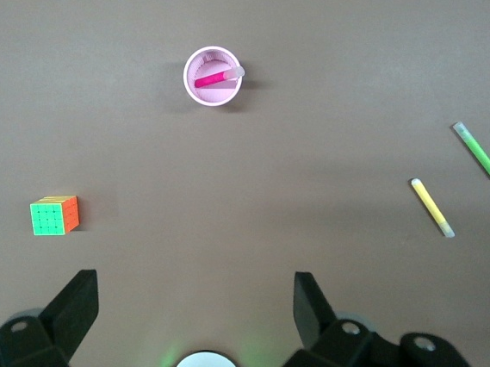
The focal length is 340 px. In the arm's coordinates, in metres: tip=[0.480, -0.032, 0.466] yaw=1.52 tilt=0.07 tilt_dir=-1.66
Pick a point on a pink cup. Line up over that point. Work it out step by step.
Pink cup: at (191, 84)
Going straight down, the gripper lands at: (229, 175)
Error right in the image ≈ -0.056 m
Error up in the image ≈ 0.159 m
Image right, in the arm's axes = (cos(yaw), sin(yaw)) = (cos(1.52), sin(1.52)) = (0.051, 0.999)
Image up, in the arm's axes = (-sin(yaw), cos(yaw)) = (-0.999, 0.051)
Move = error right · image right + error up · image up = -0.056 · (0.051, 0.999) + 0.159 · (-0.999, 0.051) = (-0.162, -0.048) m
Target = tip + move = (0.480, -0.032) + (-0.162, -0.048) = (0.318, -0.080) m
Length of the move = √((-0.162)² + (-0.048)²) = 0.169 m
Lined up before moving (within 0.02 m)? 0.169 ≥ 0.02, so no
